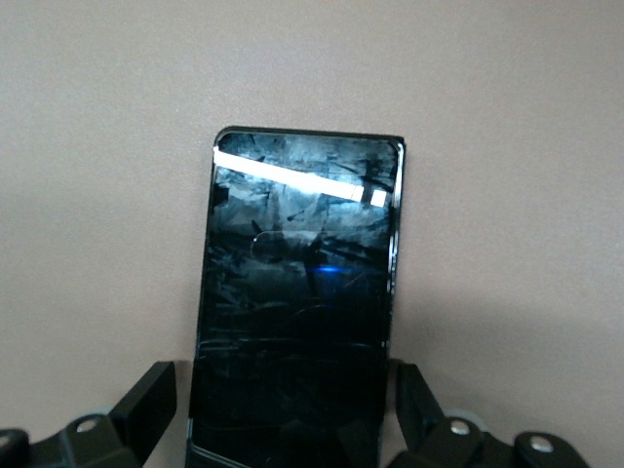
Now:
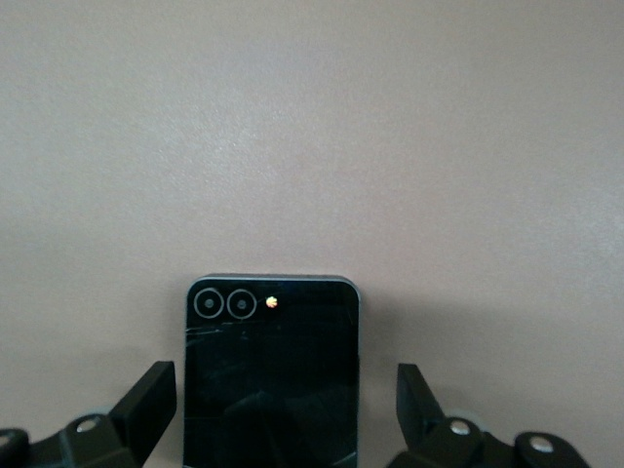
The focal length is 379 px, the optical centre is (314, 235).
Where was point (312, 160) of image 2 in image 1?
[310, 116]
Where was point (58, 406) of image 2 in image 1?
[21, 363]
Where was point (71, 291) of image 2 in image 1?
[43, 242]
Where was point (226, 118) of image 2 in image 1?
[218, 64]
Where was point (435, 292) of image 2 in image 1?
[441, 277]
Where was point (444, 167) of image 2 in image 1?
[463, 132]
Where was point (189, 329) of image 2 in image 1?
moved
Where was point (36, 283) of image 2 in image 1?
[8, 231]
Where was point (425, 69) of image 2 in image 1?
[450, 17]
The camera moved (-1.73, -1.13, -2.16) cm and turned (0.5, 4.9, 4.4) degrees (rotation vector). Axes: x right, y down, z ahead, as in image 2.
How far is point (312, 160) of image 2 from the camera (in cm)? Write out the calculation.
Match in image 1: (310, 116)
Lens distortion: small
Without the rotation = (310, 116) rotated by (-0.5, -4.9, -4.4) degrees = (269, 121)
Parallax in x = 269 − 312 = -43 px
Pixels from centre = 269 − 314 = -45 px
Depth = (focal length × move right − pixels from centre × move ahead) / parallax = (379 × (-1.73) − (-45) × (-2.16)) / (-43) = (-655.67 − 97.2) / (-43) = -752.87 / (-43) = 17.5 cm
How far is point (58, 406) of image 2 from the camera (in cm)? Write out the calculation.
Match in image 1: (21, 363)
Lens distortion: small
Without the rotation = (21, 363) rotated by (-0.5, -4.9, -4.4) degrees = (-24, 401)
Parallax in x = -24 − 58 = -82 px
Pixels from centre = -24 − 314 = -338 px
Depth = (focal length × move right − pixels from centre × move ahead) / parallax = (379 × (-1.73) − (-338) × (-2.16)) / (-82) = (-655.67 − 730.08) / (-82) = -1385.75 / (-82) = 16.9 cm
